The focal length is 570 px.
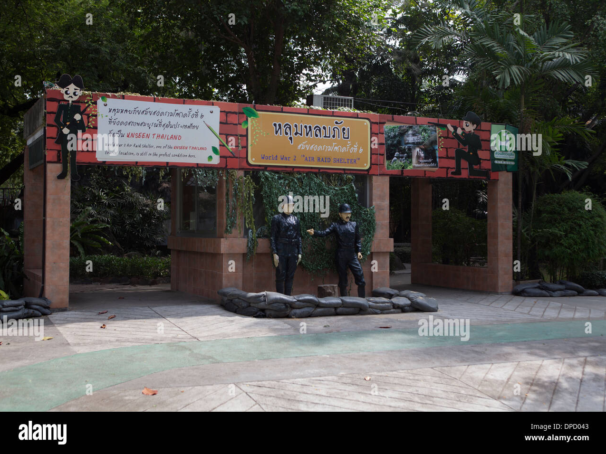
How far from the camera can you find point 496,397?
488 centimetres

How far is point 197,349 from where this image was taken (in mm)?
6662

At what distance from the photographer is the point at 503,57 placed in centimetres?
1265

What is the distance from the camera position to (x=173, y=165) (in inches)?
392

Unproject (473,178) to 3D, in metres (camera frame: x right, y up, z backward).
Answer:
(3.66, 1.04, -12.32)

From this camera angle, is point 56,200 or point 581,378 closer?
point 581,378

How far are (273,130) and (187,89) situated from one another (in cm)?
1056

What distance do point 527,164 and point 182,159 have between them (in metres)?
7.99

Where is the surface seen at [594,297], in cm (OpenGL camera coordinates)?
(618, -149, -1213)

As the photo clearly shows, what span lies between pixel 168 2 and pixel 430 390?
1509cm

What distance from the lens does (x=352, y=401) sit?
4.61 meters

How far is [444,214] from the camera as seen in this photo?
14261 millimetres

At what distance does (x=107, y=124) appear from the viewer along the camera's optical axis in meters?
9.46

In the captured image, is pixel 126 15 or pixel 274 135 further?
pixel 126 15

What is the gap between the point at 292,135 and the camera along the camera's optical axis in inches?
421

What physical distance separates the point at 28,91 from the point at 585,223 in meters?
16.6

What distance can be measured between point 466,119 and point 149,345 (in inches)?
332

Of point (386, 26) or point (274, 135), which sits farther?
point (386, 26)

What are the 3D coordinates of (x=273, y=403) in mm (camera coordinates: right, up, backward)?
(-234, -1384, -4477)

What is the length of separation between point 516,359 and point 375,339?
69.4 inches

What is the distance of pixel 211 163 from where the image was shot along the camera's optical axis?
10.2m
